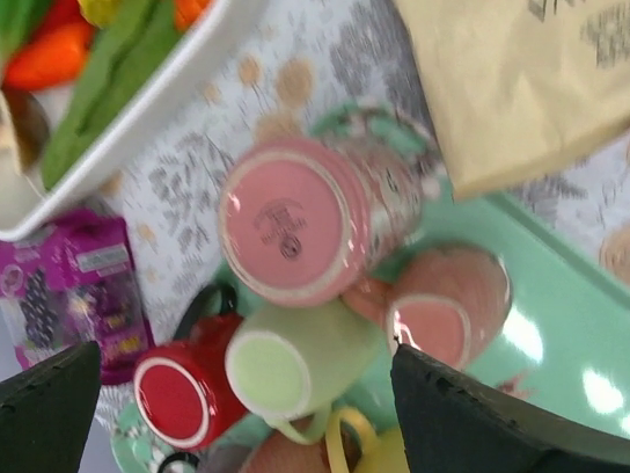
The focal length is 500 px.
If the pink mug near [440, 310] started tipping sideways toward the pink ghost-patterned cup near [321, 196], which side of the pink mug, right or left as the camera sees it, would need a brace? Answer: Left.
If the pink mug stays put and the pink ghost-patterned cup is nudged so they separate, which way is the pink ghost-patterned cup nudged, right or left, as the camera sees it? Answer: Left.
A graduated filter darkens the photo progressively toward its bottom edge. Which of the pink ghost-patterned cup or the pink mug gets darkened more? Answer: The pink mug.
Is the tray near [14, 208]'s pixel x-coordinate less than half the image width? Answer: Yes.
